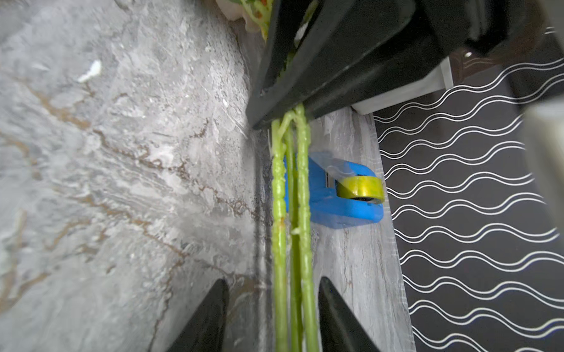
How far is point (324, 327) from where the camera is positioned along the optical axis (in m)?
0.088

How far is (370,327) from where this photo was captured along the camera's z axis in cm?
26.4

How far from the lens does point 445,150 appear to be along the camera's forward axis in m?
0.423

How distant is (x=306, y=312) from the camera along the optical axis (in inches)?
3.47

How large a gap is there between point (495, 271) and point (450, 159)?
0.187m

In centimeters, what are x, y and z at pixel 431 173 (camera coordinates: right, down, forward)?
(29.7, -0.5, 43.0)

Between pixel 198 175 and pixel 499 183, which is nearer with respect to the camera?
pixel 198 175

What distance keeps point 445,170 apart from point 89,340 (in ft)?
1.711

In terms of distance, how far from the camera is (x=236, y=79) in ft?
0.553

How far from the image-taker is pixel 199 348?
0.204 feet

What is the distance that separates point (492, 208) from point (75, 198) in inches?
21.04

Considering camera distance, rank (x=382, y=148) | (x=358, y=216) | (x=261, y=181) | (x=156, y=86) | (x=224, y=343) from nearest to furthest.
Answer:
(x=224, y=343)
(x=156, y=86)
(x=261, y=181)
(x=358, y=216)
(x=382, y=148)

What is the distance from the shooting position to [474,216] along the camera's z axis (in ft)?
1.274

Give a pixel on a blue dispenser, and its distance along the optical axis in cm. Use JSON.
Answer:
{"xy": [347, 208], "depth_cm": 19.5}

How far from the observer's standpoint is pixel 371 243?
0.319 meters

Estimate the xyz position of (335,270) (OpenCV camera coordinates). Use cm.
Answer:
(5.6, 9.3, 22.8)

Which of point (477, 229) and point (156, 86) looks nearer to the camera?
point (156, 86)

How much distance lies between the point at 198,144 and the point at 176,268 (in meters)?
0.069
